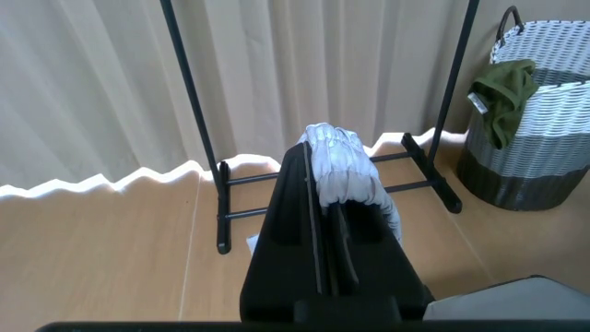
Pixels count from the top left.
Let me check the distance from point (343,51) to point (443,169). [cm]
56.9 cm

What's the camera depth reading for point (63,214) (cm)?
109.2 cm

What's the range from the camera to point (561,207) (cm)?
94.2 cm

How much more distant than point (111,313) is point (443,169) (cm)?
30.7 cm

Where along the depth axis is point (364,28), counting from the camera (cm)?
91.9 cm

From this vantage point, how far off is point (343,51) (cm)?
97.3 cm

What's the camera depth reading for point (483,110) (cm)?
73.7 cm

